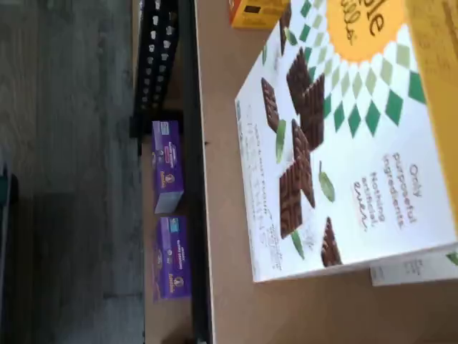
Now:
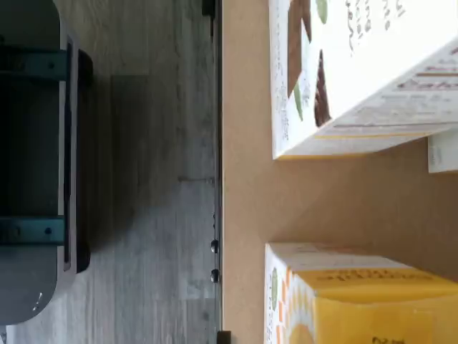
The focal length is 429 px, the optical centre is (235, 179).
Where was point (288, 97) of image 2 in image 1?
[282, 237]
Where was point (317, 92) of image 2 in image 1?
[324, 243]
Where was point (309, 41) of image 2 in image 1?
[312, 207]
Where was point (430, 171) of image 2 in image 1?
[374, 284]
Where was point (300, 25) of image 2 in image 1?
[298, 192]
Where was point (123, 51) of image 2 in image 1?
[48, 170]
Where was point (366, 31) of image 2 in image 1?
[380, 220]
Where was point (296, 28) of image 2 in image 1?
[293, 193]
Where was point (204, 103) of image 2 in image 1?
[131, 217]
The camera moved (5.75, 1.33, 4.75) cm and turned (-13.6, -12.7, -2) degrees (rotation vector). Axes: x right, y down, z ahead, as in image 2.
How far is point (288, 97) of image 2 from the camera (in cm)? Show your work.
Same point in image 1: (282, 237)
Lens distortion: small
Without the rotation = (282, 237) rotated by (13.6, 12.7, 2) degrees = (382, 138)
Parallax in x = 382 - 288 = 94 px
Pixels from centre = 382 - 235 = 147 px
Depth = (focal length * move right - pixels from centre * move ahead) / parallax = (429 * 5.75 - 147 * 4.75) / 94 = (2466.75 - 698.25) / 94 = 1768.5 / 94 = 18.8 cm
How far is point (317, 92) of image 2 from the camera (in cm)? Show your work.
Same point in image 1: (324, 243)
Lens distortion: small
Without the rotation = (324, 243) rotated by (13.6, 12.7, 2) degrees = (428, 146)
Parallax in x = 428 - 317 = 111 px
Pixels from centre = 428 - 235 = 193 px
Depth = (focal length * move right - pixels from centre * move ahead) / parallax = (429 * 5.75 - 193 * 4.75) / 111 = (2466.75 - 916.75) / 111 = 1550 / 111 = 14.0 cm
